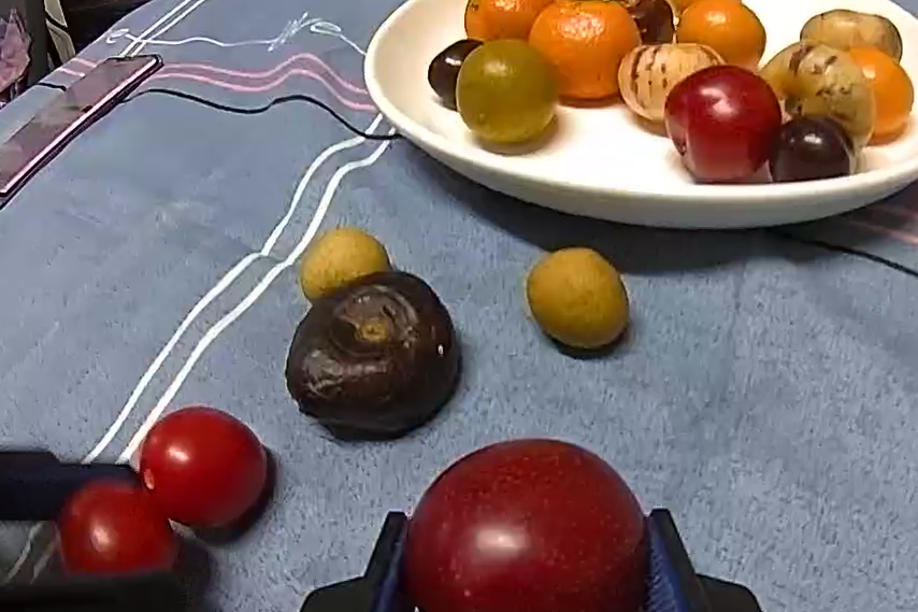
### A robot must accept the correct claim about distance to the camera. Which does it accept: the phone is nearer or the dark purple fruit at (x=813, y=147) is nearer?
the dark purple fruit is nearer

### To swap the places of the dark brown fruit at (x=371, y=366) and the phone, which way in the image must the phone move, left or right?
right

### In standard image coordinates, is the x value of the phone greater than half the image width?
no

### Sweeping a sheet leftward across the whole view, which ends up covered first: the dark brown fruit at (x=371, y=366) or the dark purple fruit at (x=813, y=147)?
the dark purple fruit

